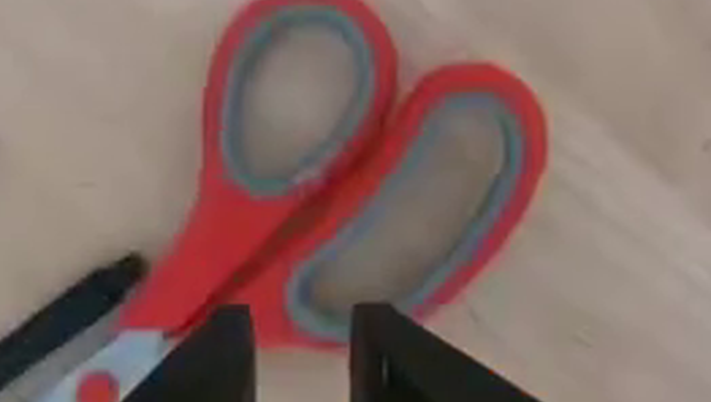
> Tell me how far into the scene the red-handled scissors at (289, 213) sits, measured from the camera. I need it in inches.
~7 in
> For this image, determine the depth of pixel (278, 259). I need it in inches.
~7 in
> Looking at this photo, what's the depth of pixel (525, 340) in inches?
~8 in
> Estimate how far from the lens pixel (286, 259) is. I need it in inches.
~7 in
